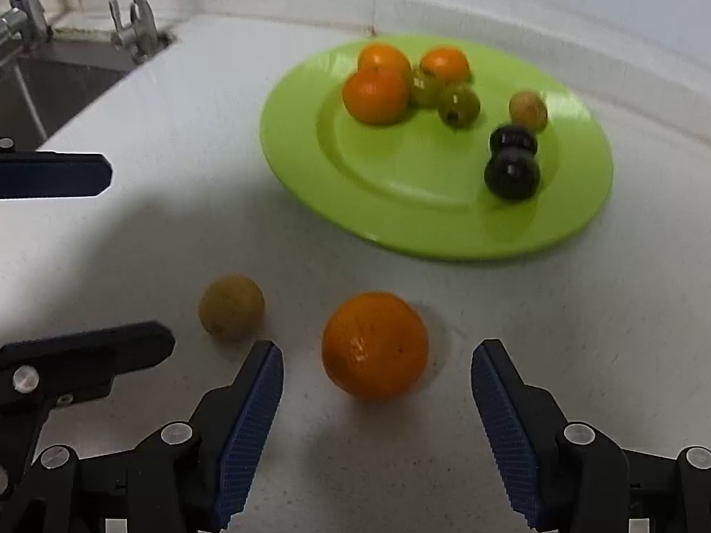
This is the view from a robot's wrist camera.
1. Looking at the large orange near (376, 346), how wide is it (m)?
about 0.038m
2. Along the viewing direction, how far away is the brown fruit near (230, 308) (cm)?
about 16.4cm
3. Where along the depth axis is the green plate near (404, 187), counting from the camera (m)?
about 0.234m
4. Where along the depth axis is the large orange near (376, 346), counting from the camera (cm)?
about 14.5cm
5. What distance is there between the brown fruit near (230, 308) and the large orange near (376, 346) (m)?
about 0.061m
